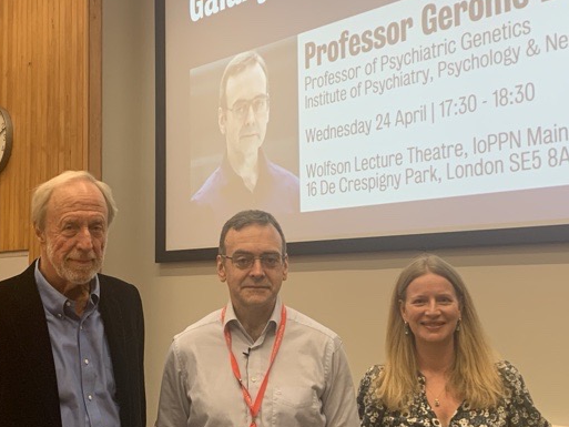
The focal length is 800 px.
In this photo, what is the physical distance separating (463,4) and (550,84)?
24.3 inches

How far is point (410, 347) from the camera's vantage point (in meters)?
1.80

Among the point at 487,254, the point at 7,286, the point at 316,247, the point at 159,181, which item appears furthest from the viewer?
the point at 159,181

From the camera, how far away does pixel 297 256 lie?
4393 millimetres

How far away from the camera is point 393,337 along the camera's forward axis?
1814mm

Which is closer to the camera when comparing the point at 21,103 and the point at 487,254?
the point at 487,254

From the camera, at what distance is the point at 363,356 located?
4184 mm

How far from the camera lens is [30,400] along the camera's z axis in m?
1.63

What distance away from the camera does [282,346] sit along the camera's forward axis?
172cm

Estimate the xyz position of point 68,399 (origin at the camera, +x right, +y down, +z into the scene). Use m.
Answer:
(-0.46, 0.39, 1.68)

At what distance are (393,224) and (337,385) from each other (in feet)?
7.35

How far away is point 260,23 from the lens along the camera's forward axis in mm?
4671

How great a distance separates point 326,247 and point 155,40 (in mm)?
2154

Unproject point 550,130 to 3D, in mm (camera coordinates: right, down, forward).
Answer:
(1095, -343, 3309)

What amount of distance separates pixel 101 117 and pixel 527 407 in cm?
427

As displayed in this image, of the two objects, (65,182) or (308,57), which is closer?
(65,182)

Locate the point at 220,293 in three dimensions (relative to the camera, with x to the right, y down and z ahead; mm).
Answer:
(-402, 497, 4972)

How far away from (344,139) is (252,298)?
254 cm

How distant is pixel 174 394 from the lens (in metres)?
1.73

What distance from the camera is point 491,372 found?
5.67 feet

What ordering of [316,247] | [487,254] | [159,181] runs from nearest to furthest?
[487,254], [316,247], [159,181]

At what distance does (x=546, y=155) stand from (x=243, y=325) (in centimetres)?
203

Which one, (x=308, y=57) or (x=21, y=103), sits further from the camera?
(x=21, y=103)
